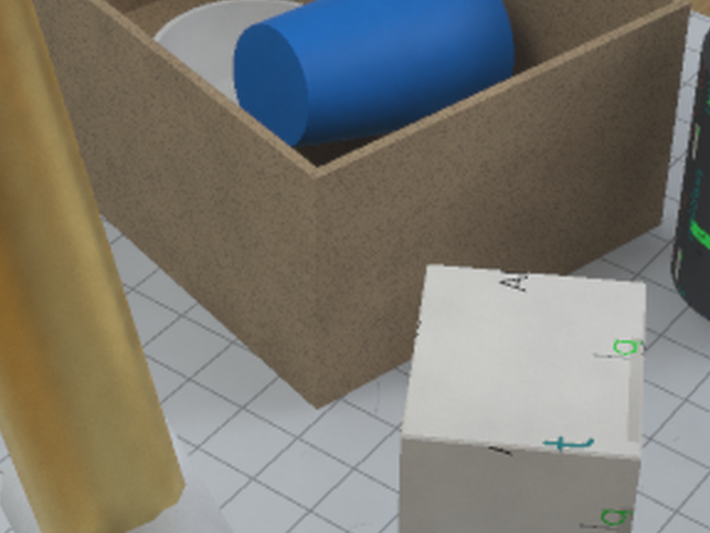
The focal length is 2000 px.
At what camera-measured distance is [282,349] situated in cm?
82.9

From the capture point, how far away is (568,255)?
0.885 metres

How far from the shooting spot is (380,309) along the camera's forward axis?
81.8 cm

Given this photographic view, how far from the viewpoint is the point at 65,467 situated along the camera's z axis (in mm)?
511

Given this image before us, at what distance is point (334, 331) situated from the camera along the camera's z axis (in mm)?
806

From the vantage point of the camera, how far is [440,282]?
1.930 feet

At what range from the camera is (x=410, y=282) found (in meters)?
0.821

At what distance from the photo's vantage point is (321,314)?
31.29 inches
